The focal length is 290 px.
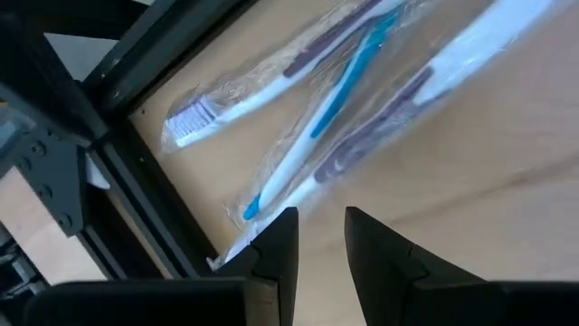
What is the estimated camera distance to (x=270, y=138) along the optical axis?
143mm

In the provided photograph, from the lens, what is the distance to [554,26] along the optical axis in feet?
0.315

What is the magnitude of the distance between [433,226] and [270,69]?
0.100m

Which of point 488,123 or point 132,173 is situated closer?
point 488,123

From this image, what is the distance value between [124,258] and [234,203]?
0.297 feet

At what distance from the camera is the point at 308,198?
145 mm

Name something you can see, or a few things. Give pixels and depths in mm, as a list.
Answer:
- black frame rail (154, 226): 165 mm

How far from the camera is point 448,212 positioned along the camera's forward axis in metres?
0.128

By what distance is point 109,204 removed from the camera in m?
0.185

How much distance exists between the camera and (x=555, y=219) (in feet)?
0.376

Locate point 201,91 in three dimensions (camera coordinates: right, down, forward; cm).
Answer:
(-4.3, -3.5, 13.8)

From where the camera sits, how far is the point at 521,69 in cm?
10.2

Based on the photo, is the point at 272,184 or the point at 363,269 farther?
the point at 272,184

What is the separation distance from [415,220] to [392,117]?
4.9 cm

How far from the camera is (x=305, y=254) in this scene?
0.160m

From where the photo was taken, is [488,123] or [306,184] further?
[306,184]

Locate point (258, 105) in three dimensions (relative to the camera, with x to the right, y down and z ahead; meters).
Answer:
(-0.015, -0.027, 0.129)

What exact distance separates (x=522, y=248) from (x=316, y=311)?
109mm
